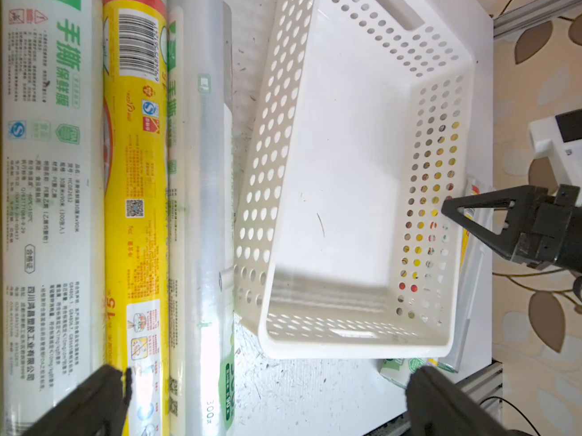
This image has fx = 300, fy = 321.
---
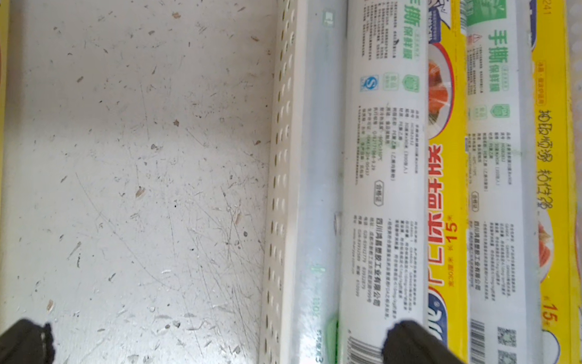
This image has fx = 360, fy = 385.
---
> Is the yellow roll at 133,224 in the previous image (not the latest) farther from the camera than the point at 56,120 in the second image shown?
no
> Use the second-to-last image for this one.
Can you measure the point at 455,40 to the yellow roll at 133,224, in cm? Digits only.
40.8
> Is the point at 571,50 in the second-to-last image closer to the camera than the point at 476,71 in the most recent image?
no
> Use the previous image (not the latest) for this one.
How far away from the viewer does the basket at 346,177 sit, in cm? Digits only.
36.6
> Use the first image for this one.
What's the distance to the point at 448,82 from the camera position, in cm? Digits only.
41.4
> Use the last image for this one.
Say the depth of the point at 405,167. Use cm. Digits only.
22.1
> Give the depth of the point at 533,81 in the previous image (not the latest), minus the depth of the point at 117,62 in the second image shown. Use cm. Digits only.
46.3
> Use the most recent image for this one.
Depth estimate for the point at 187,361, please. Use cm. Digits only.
26.0
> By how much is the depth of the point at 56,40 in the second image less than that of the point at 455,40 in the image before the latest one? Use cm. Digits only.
14.5
